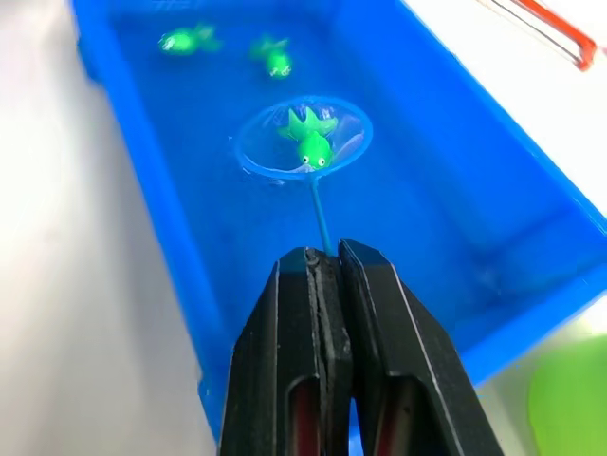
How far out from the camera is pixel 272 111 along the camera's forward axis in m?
0.219

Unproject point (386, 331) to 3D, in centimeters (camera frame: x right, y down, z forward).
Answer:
(1.4, 1.7, 6.1)

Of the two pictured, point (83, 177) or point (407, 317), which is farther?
point (83, 177)

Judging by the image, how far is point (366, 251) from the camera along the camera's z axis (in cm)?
8.1

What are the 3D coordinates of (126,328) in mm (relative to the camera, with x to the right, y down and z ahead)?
(-84, 49, 175)

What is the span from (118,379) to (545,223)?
0.735 ft

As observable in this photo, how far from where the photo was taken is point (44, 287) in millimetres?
177

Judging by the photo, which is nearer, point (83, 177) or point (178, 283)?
point (178, 283)

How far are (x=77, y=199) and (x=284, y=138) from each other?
11.9cm

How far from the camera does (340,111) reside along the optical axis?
209 millimetres

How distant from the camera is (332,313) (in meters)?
0.067

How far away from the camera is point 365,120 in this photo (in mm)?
206

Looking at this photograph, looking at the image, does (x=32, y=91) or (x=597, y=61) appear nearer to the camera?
(x=32, y=91)

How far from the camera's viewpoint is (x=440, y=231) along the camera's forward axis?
226mm

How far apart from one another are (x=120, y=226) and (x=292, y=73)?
151 millimetres

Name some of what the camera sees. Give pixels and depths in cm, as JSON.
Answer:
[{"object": "green fish", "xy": [310, 142], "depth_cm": 19.4}]

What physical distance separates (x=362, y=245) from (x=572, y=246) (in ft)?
0.517

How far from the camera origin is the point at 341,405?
6.2cm
